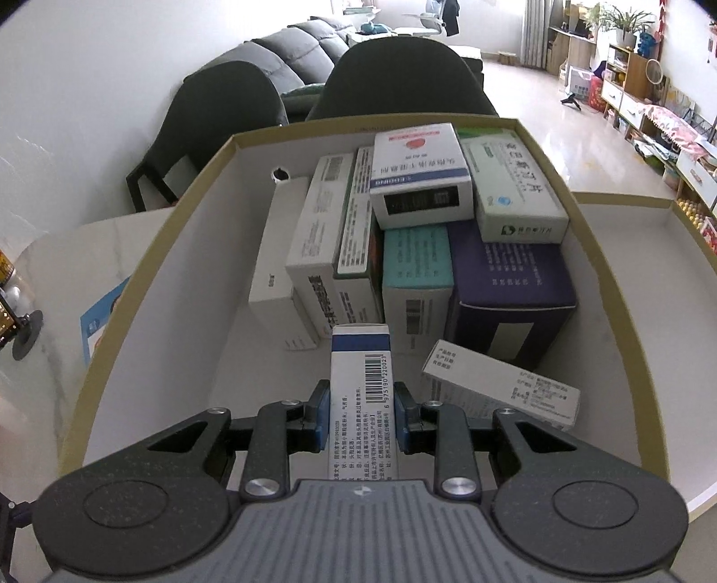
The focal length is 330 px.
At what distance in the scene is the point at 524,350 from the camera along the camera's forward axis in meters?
0.182

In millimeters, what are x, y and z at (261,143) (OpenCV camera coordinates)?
(-86, -142, 254)

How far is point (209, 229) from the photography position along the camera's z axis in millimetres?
230

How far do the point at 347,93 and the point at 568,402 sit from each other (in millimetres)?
864

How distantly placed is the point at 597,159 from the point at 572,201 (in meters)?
2.385

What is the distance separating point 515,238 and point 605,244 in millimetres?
193

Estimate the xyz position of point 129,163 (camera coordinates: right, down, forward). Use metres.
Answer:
(-0.725, -0.457, 0.788)

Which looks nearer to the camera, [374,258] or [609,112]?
[374,258]

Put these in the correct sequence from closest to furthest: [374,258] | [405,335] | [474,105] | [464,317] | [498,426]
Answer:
[498,426]
[464,317]
[374,258]
[405,335]
[474,105]

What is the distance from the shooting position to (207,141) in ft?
2.997

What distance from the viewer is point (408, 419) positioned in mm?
96

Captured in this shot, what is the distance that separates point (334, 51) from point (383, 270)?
7.804 feet

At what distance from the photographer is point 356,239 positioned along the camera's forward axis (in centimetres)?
18.6

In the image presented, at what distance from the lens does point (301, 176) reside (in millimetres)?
279

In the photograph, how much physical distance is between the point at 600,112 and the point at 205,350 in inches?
147.65

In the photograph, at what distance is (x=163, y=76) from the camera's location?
820mm

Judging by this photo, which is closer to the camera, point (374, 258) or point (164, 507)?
point (164, 507)

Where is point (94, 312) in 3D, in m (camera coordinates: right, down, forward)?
(-0.283, 0.003, 0.273)

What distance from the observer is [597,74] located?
2037 millimetres

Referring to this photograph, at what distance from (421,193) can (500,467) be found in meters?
0.147

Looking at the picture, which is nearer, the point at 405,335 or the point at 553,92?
the point at 405,335

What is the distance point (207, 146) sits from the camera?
0.928 m

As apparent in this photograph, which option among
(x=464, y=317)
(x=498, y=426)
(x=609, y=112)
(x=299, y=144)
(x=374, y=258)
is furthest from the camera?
(x=609, y=112)
